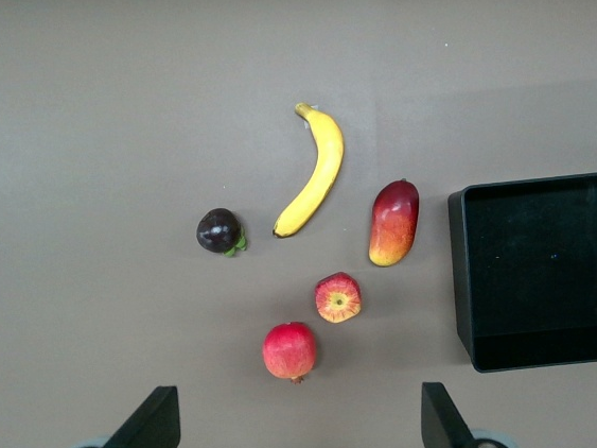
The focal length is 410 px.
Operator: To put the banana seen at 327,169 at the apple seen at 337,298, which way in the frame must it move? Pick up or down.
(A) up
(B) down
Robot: (B)
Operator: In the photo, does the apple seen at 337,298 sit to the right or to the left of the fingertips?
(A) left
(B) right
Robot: (B)
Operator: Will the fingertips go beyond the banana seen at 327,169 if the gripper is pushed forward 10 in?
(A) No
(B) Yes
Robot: (A)
